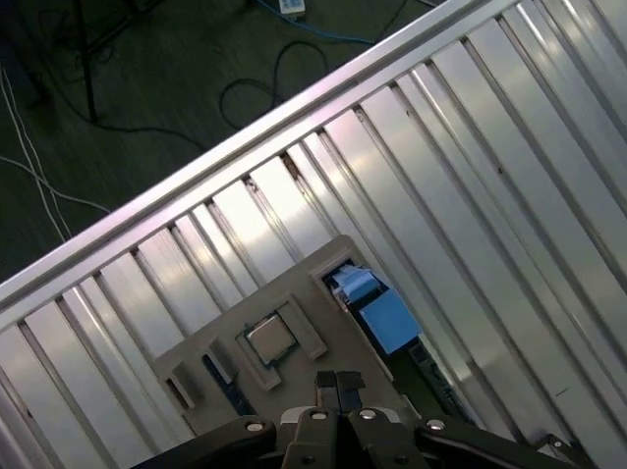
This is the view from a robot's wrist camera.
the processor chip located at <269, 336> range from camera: 0.330 m
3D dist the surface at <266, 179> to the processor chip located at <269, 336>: 0.139 m
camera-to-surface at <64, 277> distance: 0.347 m
